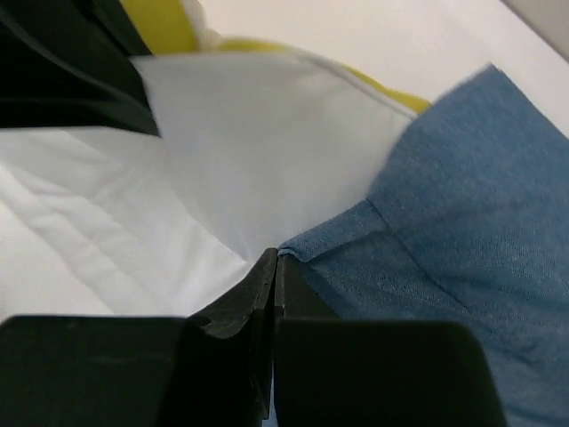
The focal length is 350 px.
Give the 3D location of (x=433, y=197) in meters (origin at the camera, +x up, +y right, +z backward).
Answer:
(0.015, 0.110, -0.278)

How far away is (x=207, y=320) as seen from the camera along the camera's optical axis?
74 millimetres

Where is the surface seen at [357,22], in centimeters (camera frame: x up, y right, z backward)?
(19.8, 6.6, -35.7)

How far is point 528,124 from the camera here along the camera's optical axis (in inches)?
12.18

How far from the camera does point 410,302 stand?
0.262 meters

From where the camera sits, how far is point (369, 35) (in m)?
0.355

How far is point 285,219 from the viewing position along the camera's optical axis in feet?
0.940

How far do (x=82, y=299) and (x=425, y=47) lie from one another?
0.437 m

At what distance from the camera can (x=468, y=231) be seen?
0.273 meters

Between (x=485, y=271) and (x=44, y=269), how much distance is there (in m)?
0.429

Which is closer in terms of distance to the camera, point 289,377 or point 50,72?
point 289,377

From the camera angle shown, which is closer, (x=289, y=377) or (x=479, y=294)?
(x=289, y=377)

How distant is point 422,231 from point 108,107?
0.228 m

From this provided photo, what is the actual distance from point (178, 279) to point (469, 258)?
0.806ft

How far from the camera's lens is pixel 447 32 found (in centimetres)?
34.7

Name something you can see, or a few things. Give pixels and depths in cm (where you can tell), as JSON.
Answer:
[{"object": "pillow", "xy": [258, 151]}, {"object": "pillowcase", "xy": [462, 205], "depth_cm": 27.5}]

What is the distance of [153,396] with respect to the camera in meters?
0.030

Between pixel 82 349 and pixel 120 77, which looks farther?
pixel 120 77
